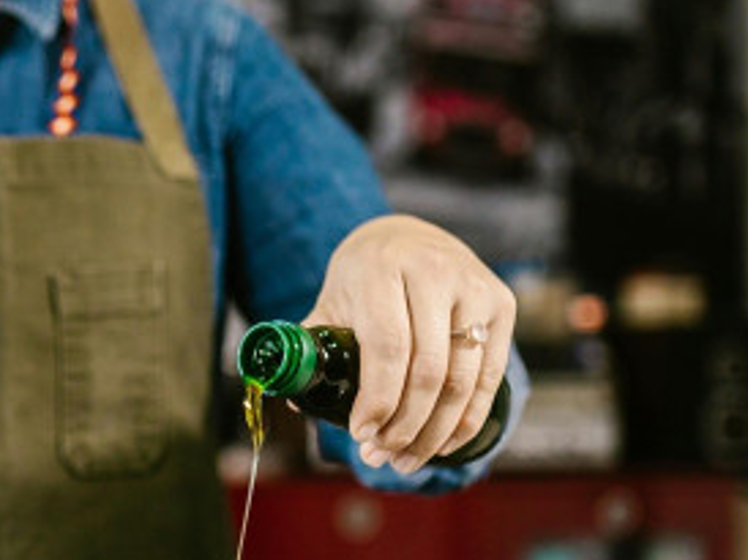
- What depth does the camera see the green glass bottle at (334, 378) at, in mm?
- 1308 millimetres
